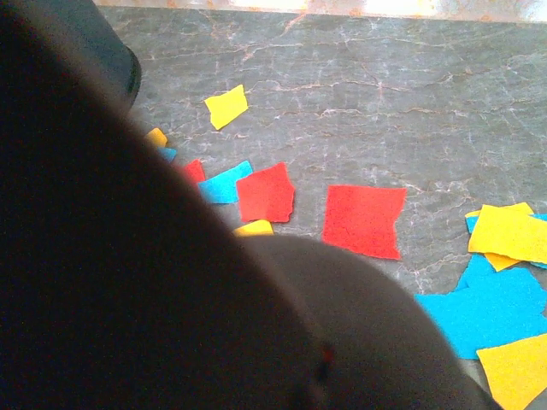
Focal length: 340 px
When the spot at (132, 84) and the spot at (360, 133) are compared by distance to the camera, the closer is the spot at (360, 133).
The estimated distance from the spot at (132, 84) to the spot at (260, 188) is 23.4 cm.
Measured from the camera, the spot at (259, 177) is 32.3 cm away.
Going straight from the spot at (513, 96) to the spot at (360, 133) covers 14.4 cm.
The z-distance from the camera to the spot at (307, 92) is 36.2 cm.
